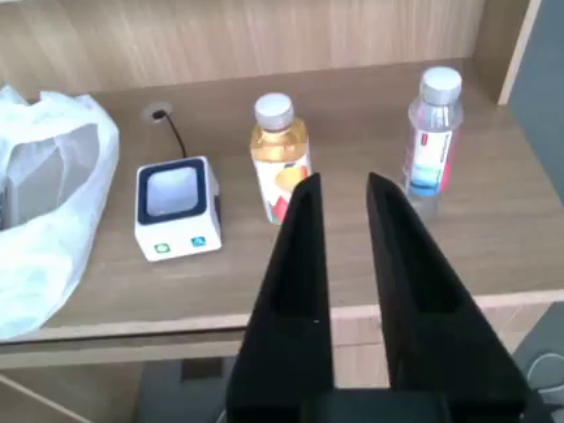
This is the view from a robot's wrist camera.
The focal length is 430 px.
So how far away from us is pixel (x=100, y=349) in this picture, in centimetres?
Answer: It's about 59.1 cm away.
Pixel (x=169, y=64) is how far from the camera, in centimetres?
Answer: Approximately 76.1 cm.
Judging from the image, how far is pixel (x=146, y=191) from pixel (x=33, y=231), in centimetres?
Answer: I'd say 13.1 cm.
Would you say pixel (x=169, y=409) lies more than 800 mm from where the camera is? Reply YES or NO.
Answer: YES
